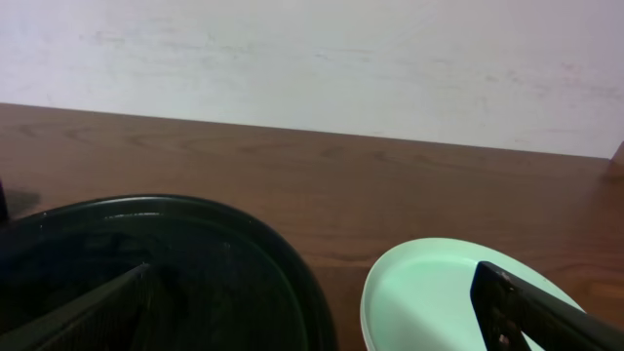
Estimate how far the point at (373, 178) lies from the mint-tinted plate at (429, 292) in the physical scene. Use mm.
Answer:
219 millimeters
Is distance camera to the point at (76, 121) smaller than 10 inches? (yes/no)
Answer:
no
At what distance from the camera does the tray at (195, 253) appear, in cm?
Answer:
32.5 centimeters
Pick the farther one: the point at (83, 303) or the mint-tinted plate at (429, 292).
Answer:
the mint-tinted plate at (429, 292)
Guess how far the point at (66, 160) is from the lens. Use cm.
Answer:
47.0 centimeters
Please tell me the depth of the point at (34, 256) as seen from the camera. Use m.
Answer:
0.299 meters
